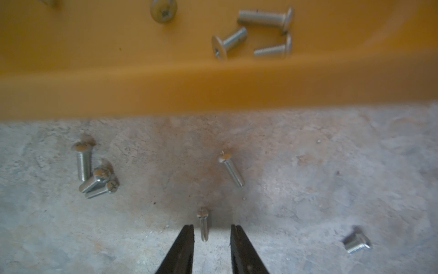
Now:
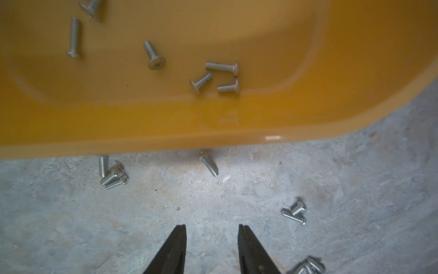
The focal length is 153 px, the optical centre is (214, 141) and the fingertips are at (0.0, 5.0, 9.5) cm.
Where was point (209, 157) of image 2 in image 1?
[233, 159]
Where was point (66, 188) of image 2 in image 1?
[35, 194]
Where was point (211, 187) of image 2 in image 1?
[232, 203]
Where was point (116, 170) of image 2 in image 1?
[100, 173]
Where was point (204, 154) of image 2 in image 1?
[226, 155]
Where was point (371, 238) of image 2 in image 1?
out of view
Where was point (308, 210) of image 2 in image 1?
[373, 245]
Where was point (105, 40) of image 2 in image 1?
out of view
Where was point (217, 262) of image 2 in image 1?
out of view
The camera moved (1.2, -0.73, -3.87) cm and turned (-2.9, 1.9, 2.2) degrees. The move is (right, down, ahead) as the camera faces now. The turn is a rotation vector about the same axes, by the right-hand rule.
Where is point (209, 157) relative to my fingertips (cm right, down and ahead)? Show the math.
In image 1: (233, 159)
Lens distortion: small
Without the rotation = (233, 159) rotated by (2.9, -1.9, -2.2) degrees = (228, 151)
Disparity in x = 228 - 209 = 19 px
Pixels from centre = 228 - 214 = 14 px
Depth = (focal length * move right - pixels from centre * move ahead) / disparity = (153 * 1.2 - 14 * (-3.87)) / 19 = (183.6 - (-54.18)) / 19 = 237.78 / 19 = 12.5 cm
Right of the camera = (x - centre x) * depth / focal length = (209 - 214) * 12.5 / 153 = -0.4 cm
Down from the camera = (y - centre y) * depth / focal length = (157 - 141) * 12.5 / 153 = 1.3 cm
From the fingertips = (right, down, depth) - fingertips = (-0.4, 1.3, 12.5) - (0.0, 5.0, 9.5) = (-0.4, -3.7, 3.0) cm
Between the fingers? no
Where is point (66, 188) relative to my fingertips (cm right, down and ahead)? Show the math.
In image 1: (35, 194)
Lens distortion: small
Without the rotation = (35, 194) rotated by (2.9, -1.9, -2.2) degrees = (28, 194)
Disparity in x = 28 - 66 = -38 px
Pixels from centre = 28 - 214 = -186 px
Depth = (focal length * move right - pixels from centre * move ahead) / disparity = (153 * 1.2 - (-186) * (-3.87)) / (-38) = (183.6 - 719.82) / (-38) = -536.22 / (-38) = 14.1 cm
Right of the camera ≈ -13.7 cm
Down from the camera ≈ 4.0 cm
From the fingertips = (right, down, depth) - fingertips = (-13.7, 4.0, 14.1) - (0.0, 5.0, 9.5) = (-13.7, -1.0, 4.6) cm
Between the fingers? no
